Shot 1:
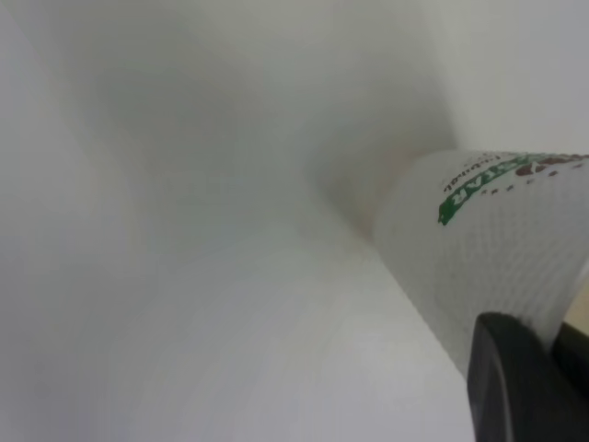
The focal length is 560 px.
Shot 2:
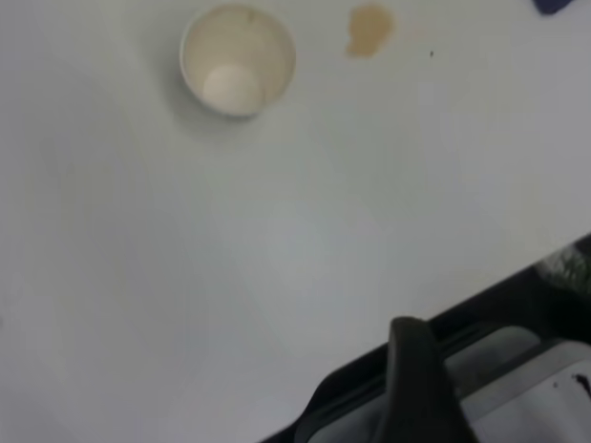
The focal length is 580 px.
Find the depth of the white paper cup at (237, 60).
56.4 cm.
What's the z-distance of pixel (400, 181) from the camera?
58.7 cm.
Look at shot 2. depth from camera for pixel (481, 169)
60.0 cm.
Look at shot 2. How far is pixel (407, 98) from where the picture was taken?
59.2 cm.
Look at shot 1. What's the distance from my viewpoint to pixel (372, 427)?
29.0 cm.
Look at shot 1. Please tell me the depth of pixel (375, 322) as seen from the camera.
27.9 cm.
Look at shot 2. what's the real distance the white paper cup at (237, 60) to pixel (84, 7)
14.6 cm.
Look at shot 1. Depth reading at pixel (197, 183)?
25.1 cm.
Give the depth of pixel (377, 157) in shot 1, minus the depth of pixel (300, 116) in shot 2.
-31.3 cm.
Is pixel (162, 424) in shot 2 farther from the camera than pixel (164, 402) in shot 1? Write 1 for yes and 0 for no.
1
